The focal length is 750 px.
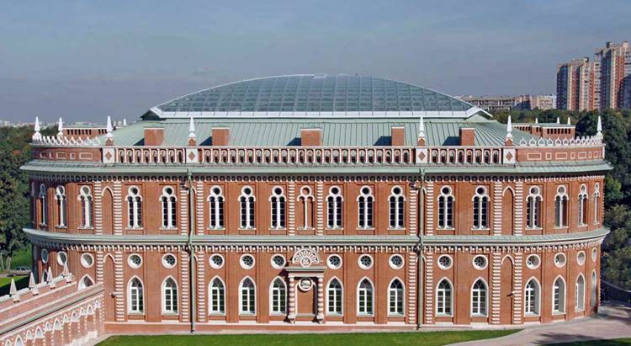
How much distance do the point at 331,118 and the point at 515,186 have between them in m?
14.2

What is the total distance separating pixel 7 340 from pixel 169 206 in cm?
1402

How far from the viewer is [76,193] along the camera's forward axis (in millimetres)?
49000

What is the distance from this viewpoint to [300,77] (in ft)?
199

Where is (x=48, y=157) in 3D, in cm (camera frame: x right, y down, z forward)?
(-1790, -101, 5028)

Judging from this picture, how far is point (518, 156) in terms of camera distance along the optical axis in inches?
1868

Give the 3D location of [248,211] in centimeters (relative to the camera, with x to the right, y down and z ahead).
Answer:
(-431, 250, 4841)

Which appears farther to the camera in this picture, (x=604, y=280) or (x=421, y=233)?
(x=604, y=280)

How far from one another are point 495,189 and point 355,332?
12.7 m

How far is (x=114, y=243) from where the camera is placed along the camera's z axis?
48.5 meters

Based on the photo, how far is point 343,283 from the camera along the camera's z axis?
48.4 metres

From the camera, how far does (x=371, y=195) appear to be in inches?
1891

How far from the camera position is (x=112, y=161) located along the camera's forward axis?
48.5 metres

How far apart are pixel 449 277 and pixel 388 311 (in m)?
4.54

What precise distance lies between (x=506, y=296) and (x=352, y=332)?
400 inches

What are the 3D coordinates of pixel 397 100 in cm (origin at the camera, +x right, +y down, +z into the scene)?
(608, -536, 5559)

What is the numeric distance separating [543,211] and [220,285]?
69.9ft

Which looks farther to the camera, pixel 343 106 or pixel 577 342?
pixel 343 106

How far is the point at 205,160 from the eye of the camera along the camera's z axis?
48.5 metres

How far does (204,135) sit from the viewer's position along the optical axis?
173 feet

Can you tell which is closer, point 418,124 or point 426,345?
point 426,345
